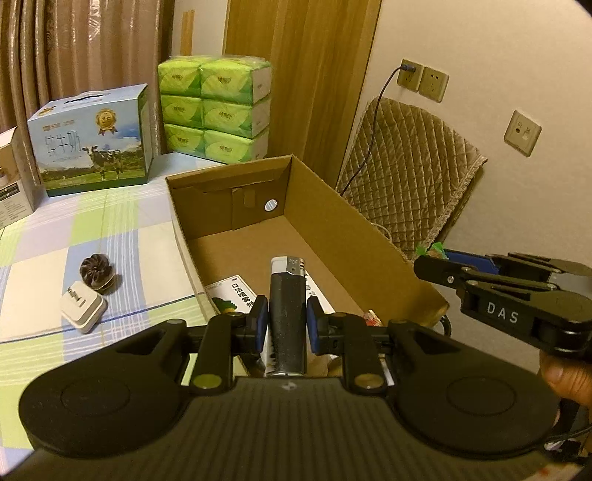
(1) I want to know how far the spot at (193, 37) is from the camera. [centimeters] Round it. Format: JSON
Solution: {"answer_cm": 72}
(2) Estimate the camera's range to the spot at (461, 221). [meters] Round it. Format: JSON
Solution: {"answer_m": 0.68}
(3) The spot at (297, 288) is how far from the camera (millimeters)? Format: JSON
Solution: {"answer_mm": 139}
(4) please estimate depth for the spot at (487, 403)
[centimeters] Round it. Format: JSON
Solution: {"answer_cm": 4}
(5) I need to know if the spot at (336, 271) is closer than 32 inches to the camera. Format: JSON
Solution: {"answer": true}
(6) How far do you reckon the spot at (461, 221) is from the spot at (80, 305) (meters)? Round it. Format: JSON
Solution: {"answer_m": 0.88}
